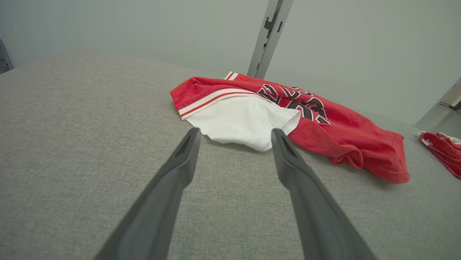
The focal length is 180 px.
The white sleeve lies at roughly 24.4 cm from the camera.
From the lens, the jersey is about 24.3 cm away.
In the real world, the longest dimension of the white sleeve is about 13.5 cm.
